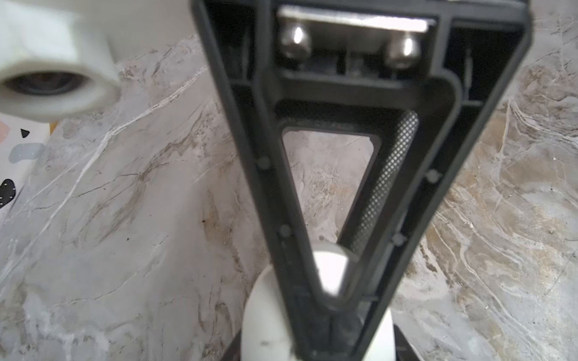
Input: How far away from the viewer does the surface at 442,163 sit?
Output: About 59 mm.
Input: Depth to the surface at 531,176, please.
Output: About 234 mm.
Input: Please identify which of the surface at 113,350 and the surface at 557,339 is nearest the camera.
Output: The surface at 557,339.
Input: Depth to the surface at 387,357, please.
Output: About 72 mm.
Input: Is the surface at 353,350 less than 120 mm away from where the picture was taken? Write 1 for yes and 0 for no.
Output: 1
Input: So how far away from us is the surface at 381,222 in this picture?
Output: About 66 mm.
